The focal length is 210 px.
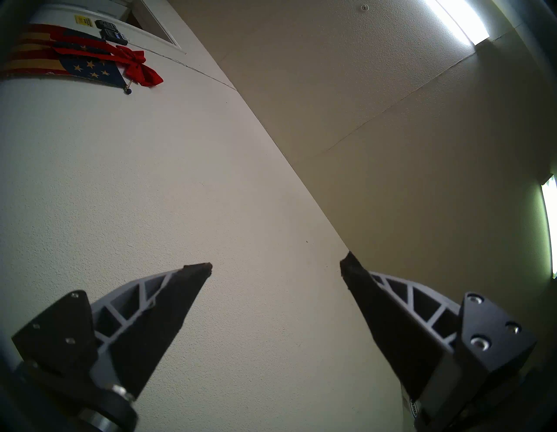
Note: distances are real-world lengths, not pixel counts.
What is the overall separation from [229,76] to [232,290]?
1995 mm

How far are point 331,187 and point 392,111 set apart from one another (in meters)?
0.780

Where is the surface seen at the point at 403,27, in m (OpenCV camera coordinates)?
(1.014, -1.458, 1.338)

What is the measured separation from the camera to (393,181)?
65.97 inches

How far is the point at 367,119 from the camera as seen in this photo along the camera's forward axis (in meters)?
1.623

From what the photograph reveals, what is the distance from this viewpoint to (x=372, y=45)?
1459 mm

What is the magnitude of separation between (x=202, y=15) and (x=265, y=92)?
112.2 cm

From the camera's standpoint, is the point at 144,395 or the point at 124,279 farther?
the point at 124,279

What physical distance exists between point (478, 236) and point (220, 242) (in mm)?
2107

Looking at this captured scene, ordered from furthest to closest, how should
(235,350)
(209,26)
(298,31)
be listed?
1. (209,26)
2. (298,31)
3. (235,350)

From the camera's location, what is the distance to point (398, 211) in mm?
1720

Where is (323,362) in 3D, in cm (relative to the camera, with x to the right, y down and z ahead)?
(18.3, 57.7, 74.3)

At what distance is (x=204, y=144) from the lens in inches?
36.40

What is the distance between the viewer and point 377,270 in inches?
75.00

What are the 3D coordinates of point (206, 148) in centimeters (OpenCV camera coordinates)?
(-30.5, -27.5, 91.2)

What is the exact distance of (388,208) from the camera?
5.705 ft

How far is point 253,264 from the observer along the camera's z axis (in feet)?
2.456

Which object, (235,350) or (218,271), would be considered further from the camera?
(218,271)

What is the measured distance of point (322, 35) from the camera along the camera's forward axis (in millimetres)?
1547

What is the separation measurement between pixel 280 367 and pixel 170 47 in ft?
5.824

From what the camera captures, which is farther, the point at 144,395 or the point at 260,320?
the point at 260,320

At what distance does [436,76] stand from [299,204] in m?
1.469

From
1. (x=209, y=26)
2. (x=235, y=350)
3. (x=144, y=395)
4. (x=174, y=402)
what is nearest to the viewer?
(x=144, y=395)
